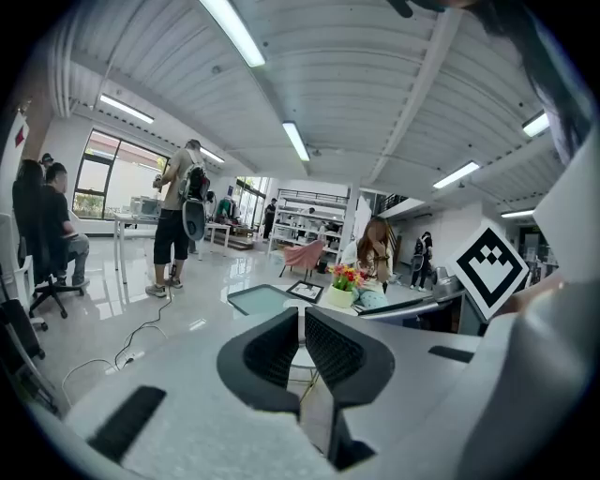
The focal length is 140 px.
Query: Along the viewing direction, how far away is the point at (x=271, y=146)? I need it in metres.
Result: Somewhere near 3.028 m.
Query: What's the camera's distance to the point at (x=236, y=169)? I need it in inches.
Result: Its depth is about 179.1 in.
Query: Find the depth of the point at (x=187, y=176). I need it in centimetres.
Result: The point at (x=187, y=176) sits about 112.2 cm away.
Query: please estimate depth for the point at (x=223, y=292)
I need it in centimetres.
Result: Looks like 165.1 cm.
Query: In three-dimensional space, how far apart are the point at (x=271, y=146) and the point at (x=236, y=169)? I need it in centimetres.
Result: Just about 221.7 cm.
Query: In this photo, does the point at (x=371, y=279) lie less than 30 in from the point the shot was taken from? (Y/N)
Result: N
